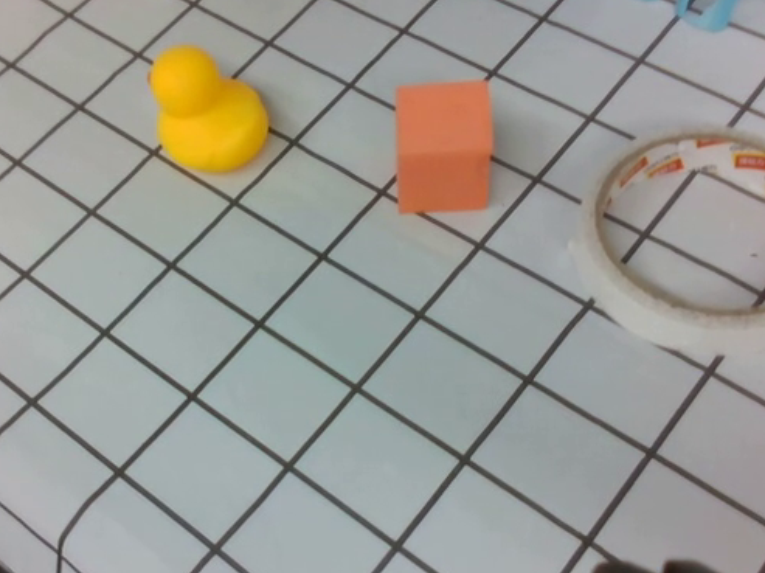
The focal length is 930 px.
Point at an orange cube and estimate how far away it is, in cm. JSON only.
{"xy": [444, 142], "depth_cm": 35.5}
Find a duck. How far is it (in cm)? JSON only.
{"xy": [207, 112], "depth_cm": 39.5}
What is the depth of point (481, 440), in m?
0.335
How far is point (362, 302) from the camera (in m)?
0.369
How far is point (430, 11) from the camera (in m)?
0.439
